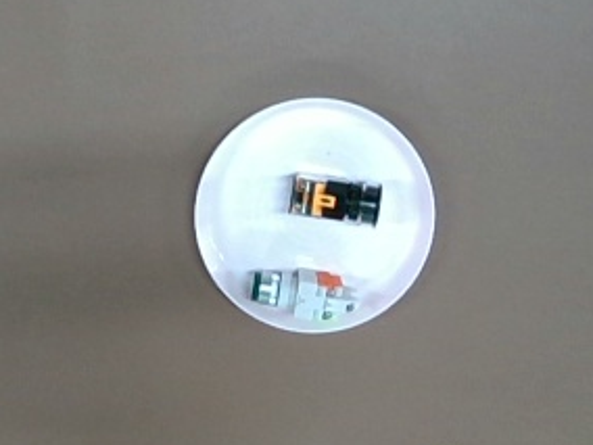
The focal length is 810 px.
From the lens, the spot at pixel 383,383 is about 67.8 centimeters away.
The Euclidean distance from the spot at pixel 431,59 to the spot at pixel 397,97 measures 3.8 centimeters.
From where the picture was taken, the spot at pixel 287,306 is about 63.2 centimeters away.
